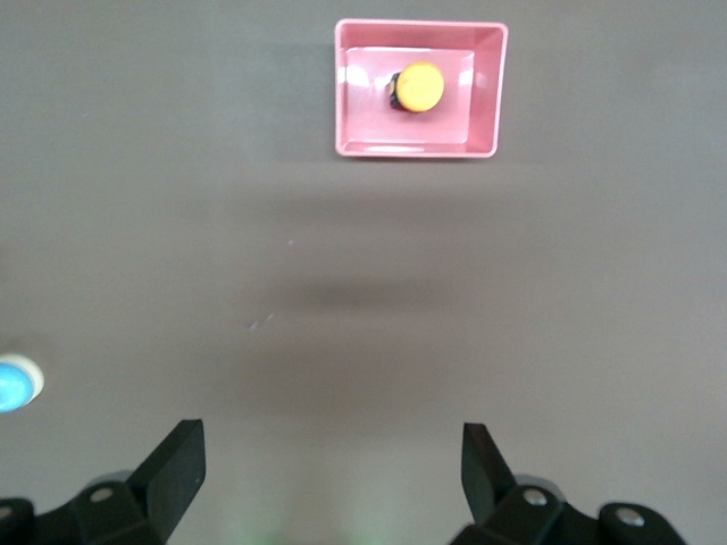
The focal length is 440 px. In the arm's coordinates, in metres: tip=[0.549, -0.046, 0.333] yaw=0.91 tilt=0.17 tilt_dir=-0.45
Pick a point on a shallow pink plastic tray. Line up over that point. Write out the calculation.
Shallow pink plastic tray: pixel (375, 48)
Going straight down, the gripper lands at: (341, 243)
Gap right in the image ≈ 0.039 m
Gap up in the image ≈ 0.195 m
Image right, in the arm's axes = (cos(yaw), sin(yaw)) = (cos(0.91), sin(0.91)) = (0.614, 0.790)
Image up, in the arm's axes = (-sin(yaw), cos(yaw)) = (-0.790, 0.614)
Move = gap right × image right + gap up × image up = 0.039 × (0.614, 0.790) + 0.195 × (-0.790, 0.614) = (-0.130, 0.151) m
Goal = tip + move = (0.549, -0.046) + (-0.130, 0.151) = (0.419, 0.105) m
Length of the move = √((-0.130)² + 0.151²) = 0.199 m
Already lined up (within 0.02 m)? 0.199 ≥ 0.02, so no
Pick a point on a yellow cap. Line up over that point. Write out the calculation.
Yellow cap: pixel (420, 84)
Going straight down, the gripper lands at: (341, 243)
Gap right in the image ≈ 0.070 m
Gap up in the image ≈ 0.152 m
Image right, in the arm's axes = (cos(yaw), sin(yaw)) = (cos(0.91), sin(0.91)) = (0.614, 0.790)
Image up, in the arm's axes = (-sin(yaw), cos(yaw)) = (-0.790, 0.614)
Move = gap right × image right + gap up × image up = 0.070 × (0.614, 0.790) + 0.152 × (-0.790, 0.614) = (-0.077, 0.149) m
Goal = tip + move = (0.549, -0.046) + (-0.077, 0.149) = (0.472, 0.103) m
Length of the move = √((-0.077)² + 0.149²) = 0.168 m
Already lined up (within 0.02 m)? 0.168 ≥ 0.02, so no
